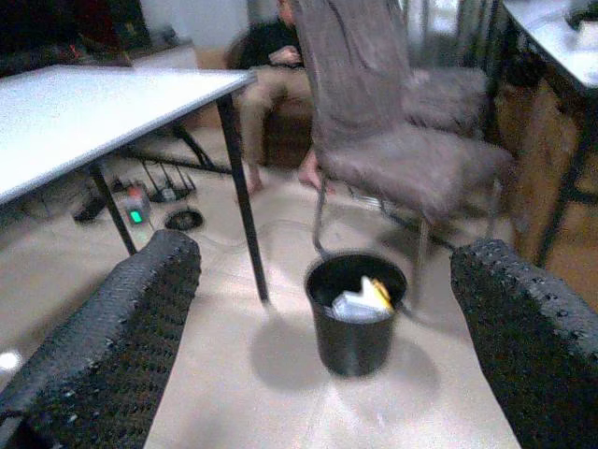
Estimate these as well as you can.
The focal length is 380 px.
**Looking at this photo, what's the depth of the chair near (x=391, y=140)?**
around 1193 mm

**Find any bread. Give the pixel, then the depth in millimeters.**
not in the image

